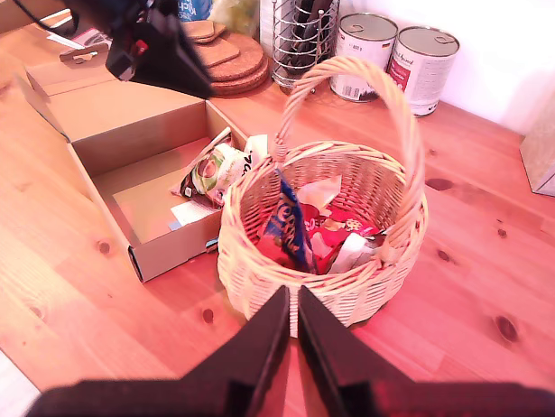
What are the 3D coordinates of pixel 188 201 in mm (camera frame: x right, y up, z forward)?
(-119, 9, 548)

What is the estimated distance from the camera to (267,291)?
351 mm

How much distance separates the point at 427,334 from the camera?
0.436 metres

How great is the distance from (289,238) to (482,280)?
0.262m

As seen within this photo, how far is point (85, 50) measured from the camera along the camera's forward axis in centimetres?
74.6

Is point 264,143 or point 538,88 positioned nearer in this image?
point 264,143

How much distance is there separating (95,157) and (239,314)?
0.967 ft

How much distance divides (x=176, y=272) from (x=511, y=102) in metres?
0.607

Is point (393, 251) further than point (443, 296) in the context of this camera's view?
No

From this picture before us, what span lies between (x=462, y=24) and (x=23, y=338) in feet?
2.435

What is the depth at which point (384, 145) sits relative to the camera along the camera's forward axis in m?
0.657

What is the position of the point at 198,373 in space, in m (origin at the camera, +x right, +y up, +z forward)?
(-0.016, -0.032, 0.080)

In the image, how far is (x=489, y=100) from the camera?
70.4 cm

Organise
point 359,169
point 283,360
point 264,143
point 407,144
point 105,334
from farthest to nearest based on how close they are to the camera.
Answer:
point 264,143, point 359,169, point 105,334, point 407,144, point 283,360

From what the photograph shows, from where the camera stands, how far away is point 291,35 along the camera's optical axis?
71.6 centimetres

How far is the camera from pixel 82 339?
41.4 cm

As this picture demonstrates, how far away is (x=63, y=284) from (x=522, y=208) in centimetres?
60.3

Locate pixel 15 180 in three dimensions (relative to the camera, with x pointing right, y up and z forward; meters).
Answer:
(-0.351, 0.038, 0.559)

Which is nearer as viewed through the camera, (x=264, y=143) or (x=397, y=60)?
(x=264, y=143)

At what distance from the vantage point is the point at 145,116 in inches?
22.36

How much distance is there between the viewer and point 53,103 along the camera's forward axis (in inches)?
26.05

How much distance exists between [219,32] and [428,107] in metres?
0.413

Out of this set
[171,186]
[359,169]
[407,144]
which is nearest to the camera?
[407,144]
